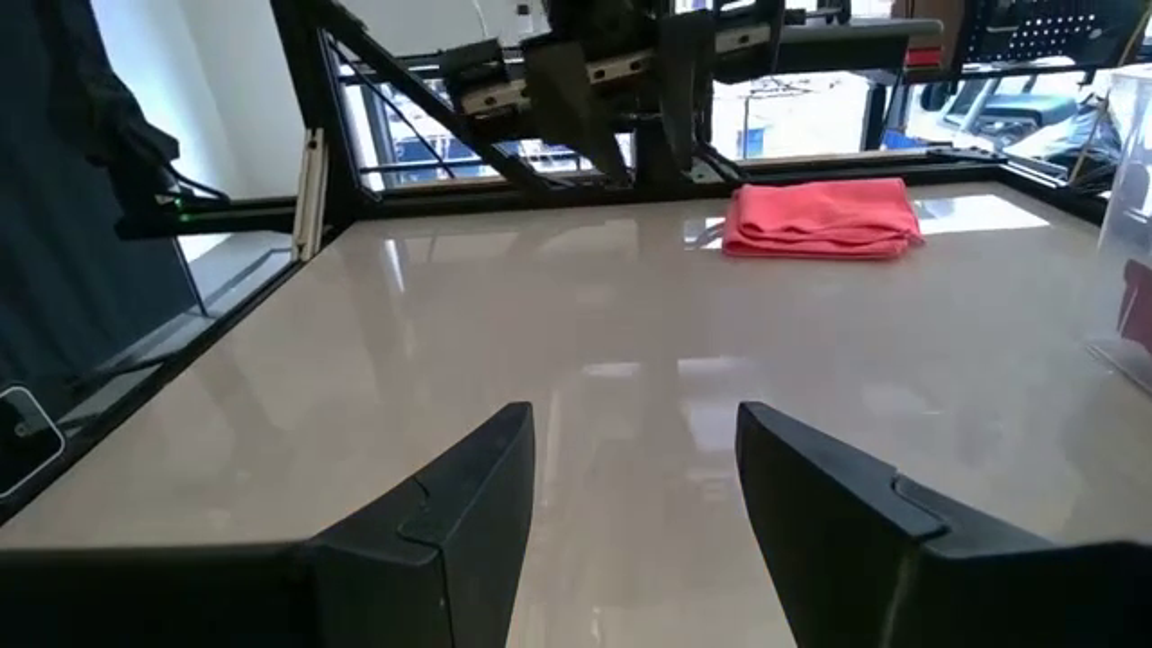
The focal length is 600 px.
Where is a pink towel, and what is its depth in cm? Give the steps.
Position in the image: (841, 218)
Edges: (728, 218), (917, 218)
Size in the image = 917 - 728 = 189 px
Actual size ~ 16.3 cm
Distance from the camera = focal length * actual size / size in the image = 600 * 16.3 / 189 = 51.7 cm
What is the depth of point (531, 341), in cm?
40.3
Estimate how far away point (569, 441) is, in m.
0.310
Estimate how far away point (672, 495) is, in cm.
27.1
